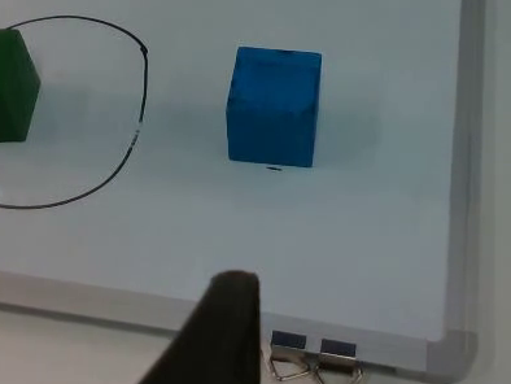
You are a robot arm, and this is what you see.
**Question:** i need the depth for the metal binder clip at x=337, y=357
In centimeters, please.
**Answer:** It's about 38.5 cm away.

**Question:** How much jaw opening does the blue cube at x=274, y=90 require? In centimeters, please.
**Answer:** My estimate is 4.9 cm.

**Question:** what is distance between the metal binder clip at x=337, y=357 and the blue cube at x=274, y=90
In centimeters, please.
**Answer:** Straight line: 14.5 cm.

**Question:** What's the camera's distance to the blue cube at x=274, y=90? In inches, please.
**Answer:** Roughly 17.2 in from the viewpoint.

